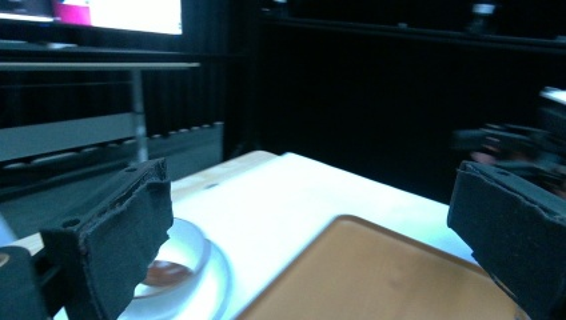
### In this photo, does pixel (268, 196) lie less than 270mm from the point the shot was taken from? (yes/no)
no

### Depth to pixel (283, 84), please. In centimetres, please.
151.8cm

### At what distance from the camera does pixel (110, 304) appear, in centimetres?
6.3cm

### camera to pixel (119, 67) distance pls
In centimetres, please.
114.0cm

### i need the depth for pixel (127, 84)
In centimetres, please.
190.0cm

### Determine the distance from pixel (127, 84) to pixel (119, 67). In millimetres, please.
860mm

